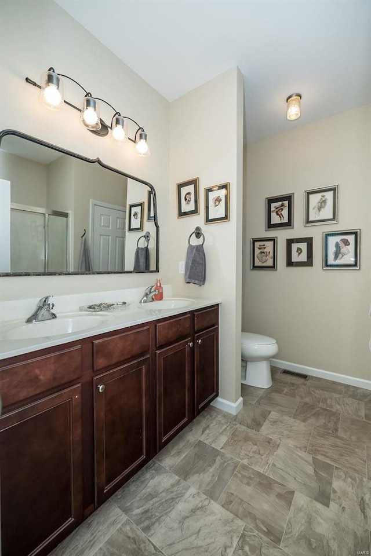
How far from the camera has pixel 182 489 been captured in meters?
1.24

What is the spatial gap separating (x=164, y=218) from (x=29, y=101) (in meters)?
1.22

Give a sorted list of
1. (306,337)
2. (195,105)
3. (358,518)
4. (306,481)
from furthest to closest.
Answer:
(306,337)
(195,105)
(306,481)
(358,518)

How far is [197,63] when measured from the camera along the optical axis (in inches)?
72.1

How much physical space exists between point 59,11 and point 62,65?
336 mm

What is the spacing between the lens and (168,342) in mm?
1424

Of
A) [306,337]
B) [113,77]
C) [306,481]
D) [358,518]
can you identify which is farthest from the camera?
[306,337]

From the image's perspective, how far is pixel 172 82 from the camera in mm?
2035

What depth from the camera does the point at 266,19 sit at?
150 centimetres

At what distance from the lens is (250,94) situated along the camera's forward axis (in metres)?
2.15

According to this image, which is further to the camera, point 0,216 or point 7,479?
point 0,216

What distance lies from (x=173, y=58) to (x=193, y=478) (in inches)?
114

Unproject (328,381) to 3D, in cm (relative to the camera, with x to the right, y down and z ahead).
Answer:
(152, 110, 245)

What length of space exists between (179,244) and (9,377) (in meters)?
1.65

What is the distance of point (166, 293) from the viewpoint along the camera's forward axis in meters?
2.21

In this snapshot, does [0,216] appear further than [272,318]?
No

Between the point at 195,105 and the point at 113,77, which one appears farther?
the point at 195,105

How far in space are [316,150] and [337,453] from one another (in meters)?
2.74

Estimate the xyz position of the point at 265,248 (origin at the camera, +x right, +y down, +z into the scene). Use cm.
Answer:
(99, -37, 285)

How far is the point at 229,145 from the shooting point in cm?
185

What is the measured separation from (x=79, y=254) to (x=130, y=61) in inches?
63.4

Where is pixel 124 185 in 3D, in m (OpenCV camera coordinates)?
(-0.48, -0.73, 1.83)

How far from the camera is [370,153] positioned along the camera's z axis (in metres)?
2.20
